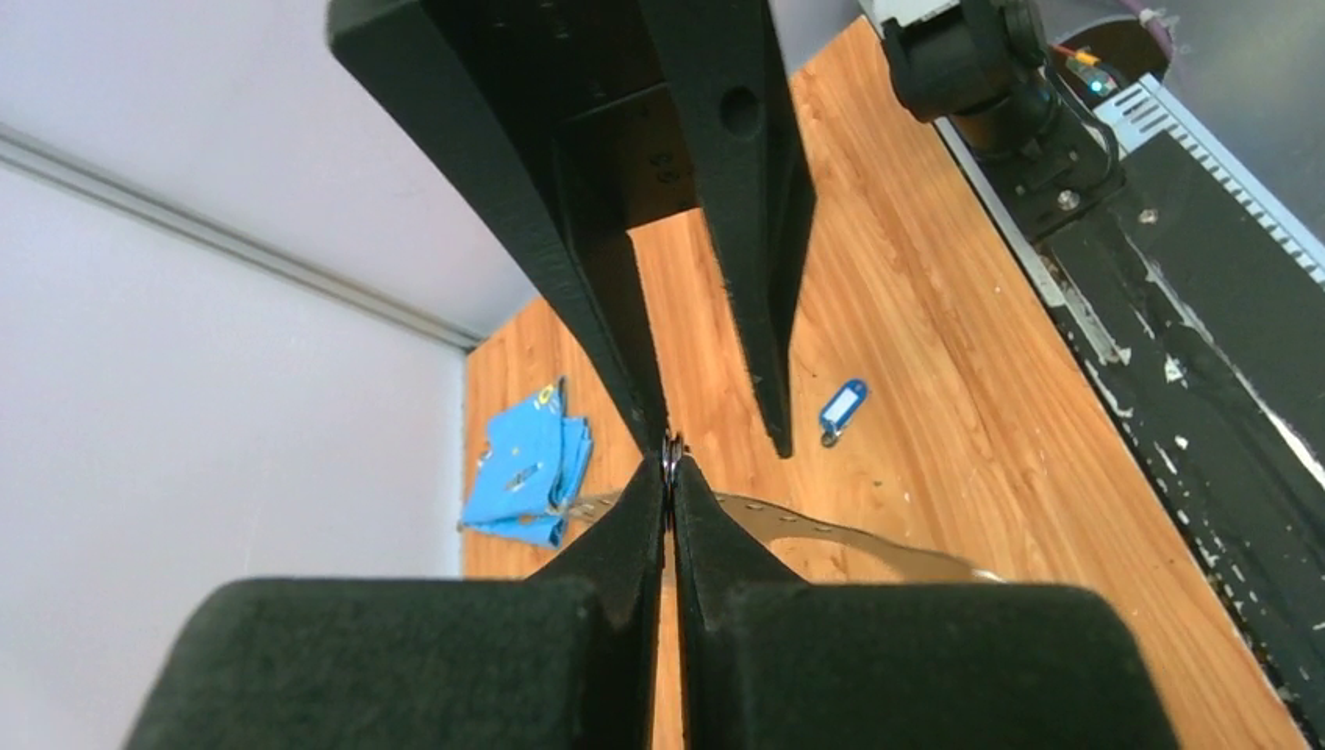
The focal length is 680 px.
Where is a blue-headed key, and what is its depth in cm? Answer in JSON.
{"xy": [841, 410], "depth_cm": 54.1}
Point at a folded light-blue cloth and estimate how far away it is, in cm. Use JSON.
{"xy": [527, 469], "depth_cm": 78.5}
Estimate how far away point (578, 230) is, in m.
0.15
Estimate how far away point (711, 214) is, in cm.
13.8
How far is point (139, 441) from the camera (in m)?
0.67
